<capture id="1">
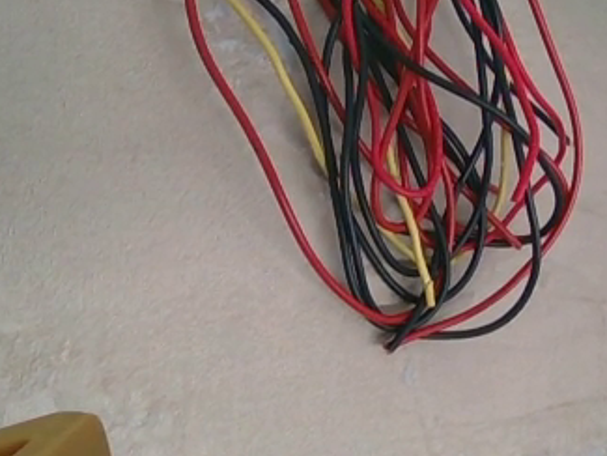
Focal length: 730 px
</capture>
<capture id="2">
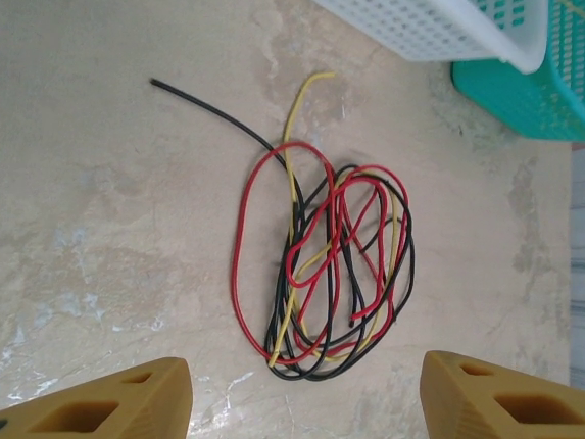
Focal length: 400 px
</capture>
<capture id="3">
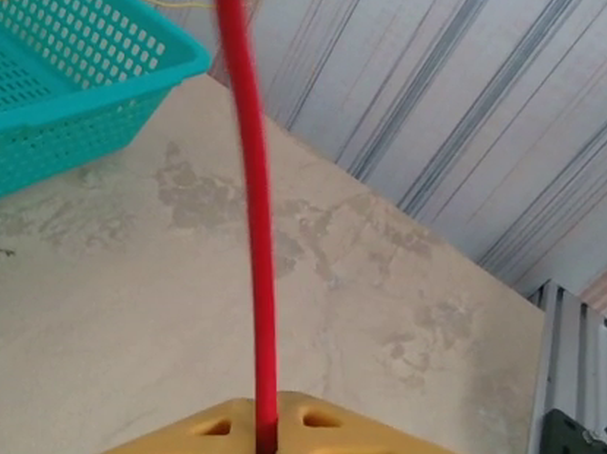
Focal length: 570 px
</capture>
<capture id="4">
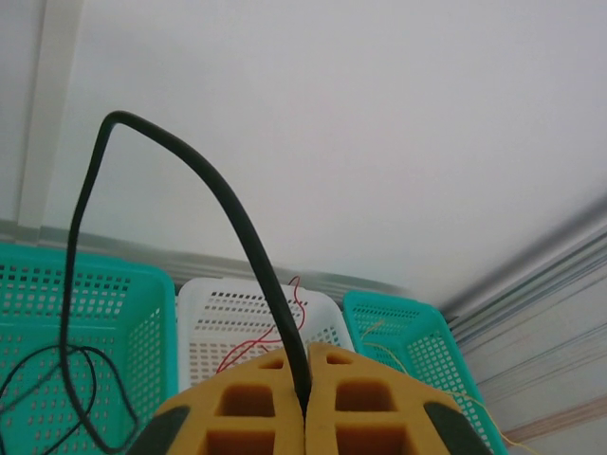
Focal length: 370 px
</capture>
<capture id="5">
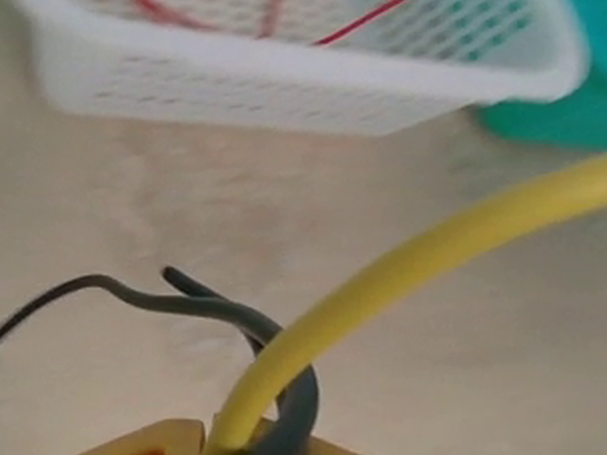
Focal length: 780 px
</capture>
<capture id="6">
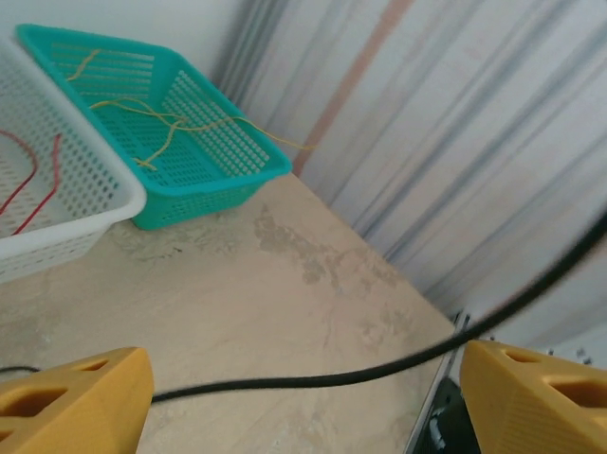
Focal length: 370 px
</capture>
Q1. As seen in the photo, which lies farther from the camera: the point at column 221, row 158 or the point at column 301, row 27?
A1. The point at column 301, row 27, I'd say.

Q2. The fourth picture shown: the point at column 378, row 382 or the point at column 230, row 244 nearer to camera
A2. The point at column 378, row 382 sits closer.

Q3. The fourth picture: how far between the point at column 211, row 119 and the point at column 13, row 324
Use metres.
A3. Somewhere around 0.33 m.

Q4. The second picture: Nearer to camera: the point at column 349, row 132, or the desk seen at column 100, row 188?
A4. The desk seen at column 100, row 188 is nearer.

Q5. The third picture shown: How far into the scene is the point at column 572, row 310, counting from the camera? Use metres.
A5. The camera is 0.64 m from the point at column 572, row 310.

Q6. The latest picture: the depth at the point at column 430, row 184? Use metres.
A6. 0.72 m from the camera.

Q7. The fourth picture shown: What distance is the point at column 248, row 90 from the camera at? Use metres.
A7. The point at column 248, row 90 sits about 0.40 m away.

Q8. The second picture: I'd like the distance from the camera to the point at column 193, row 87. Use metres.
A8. It's 0.24 m away.

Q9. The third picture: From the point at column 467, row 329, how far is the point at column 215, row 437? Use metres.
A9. ~0.49 m

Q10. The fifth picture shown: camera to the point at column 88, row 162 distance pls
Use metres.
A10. Close to 0.34 m.

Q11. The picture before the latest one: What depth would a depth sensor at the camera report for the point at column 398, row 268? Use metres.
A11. About 0.07 m from the camera.

